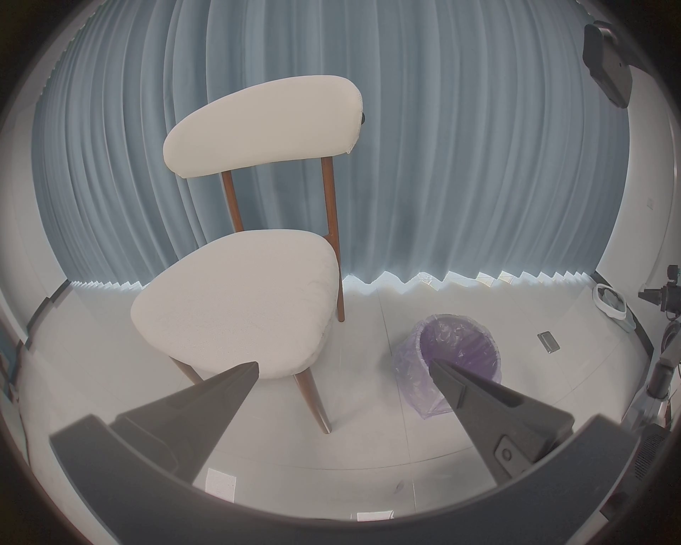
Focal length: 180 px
Operator: Which is the far one, the spot at pixel (340, 310) or the spot at pixel (439, 283)?
1: the spot at pixel (340, 310) 2: the spot at pixel (439, 283)
Robot: 2: the spot at pixel (439, 283)
Operator: Depth reading at the spot at pixel (456, 143)?
1: 118.3cm 2: 57.8cm
Robot: 2: 57.8cm
Operator: Estimate the camera's range to the spot at pixel (509, 276).
1: 152.4cm 2: 94.3cm
Robot: 2: 94.3cm
Operator: What's the camera depth reading for the spot at pixel (430, 349)?
1: 44.7cm 2: 20.6cm
Robot: 1: 44.7cm
Operator: Estimate the distance from the camera to the spot at pixel (219, 141).
1: 124.3cm 2: 62.6cm 3: 31.6cm 4: 15.9cm
Robot: 3: 31.6cm
Operator: Compute the norm of the vector from the spot at pixel (219, 141) to the spot at pixel (509, 276).
1: 67.5cm 2: 154.8cm 3: 102.2cm
Robot: 2: 154.8cm
